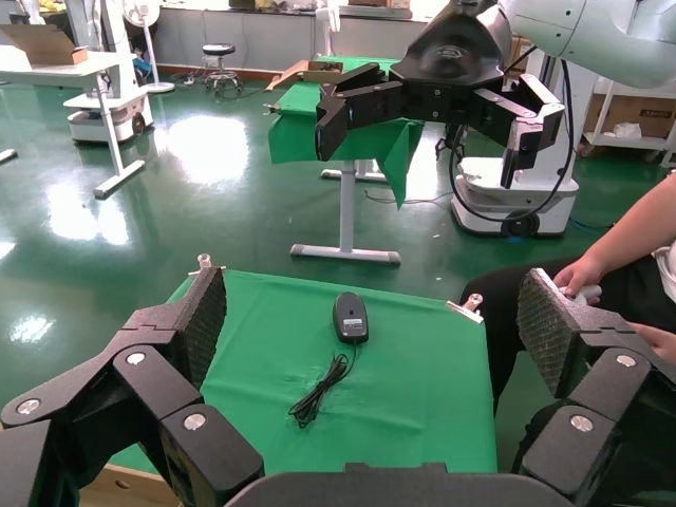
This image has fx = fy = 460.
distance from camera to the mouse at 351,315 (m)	0.85
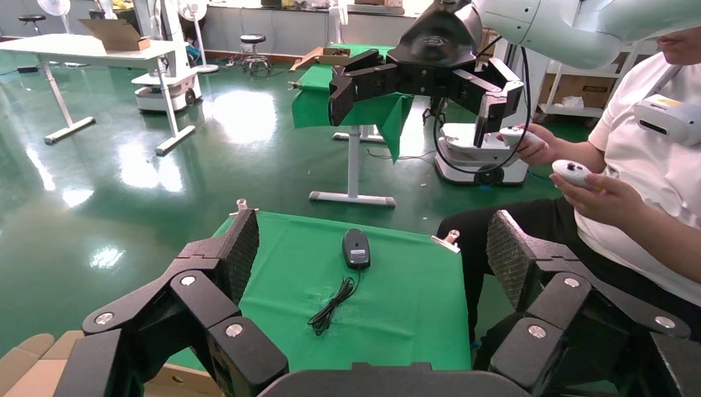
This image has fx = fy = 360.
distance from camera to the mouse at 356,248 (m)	0.84
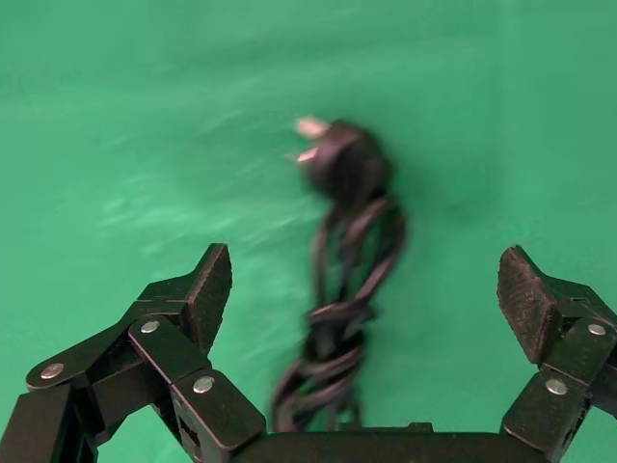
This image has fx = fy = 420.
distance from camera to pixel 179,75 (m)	0.25
